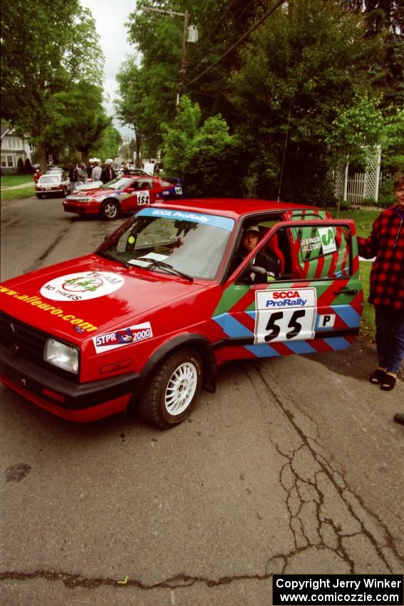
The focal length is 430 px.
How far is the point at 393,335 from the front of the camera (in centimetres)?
423

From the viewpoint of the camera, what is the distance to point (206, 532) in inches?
97.3

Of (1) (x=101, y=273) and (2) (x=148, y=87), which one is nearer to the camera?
(1) (x=101, y=273)

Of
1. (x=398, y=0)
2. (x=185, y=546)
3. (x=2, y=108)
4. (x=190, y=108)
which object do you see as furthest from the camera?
(x=190, y=108)

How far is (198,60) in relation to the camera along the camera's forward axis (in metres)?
25.3

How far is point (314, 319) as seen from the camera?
4145 millimetres

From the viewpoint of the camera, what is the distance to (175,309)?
10.7ft

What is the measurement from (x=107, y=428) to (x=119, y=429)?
10 cm

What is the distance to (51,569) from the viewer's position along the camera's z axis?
2.21 meters

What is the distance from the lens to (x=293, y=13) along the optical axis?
12117 millimetres

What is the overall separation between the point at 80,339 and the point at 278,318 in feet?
6.23

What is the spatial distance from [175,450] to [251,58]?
12947mm

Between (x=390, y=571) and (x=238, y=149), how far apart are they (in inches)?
583

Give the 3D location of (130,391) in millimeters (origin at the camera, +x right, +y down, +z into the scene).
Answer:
(-502, 620, 3002)

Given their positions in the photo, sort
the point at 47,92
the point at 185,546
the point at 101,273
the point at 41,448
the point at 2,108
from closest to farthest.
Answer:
the point at 185,546 < the point at 41,448 < the point at 101,273 < the point at 2,108 < the point at 47,92

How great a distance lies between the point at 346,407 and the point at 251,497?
1546mm

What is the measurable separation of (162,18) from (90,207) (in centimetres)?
2017

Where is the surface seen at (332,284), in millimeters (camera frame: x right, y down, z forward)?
(1286, -186, 4199)

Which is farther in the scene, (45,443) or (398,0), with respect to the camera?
(398,0)

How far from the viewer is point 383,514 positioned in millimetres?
2686

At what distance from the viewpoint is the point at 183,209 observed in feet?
13.9

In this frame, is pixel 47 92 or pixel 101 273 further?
pixel 47 92

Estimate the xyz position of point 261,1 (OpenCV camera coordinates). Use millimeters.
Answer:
(2414, -12143, 17172)
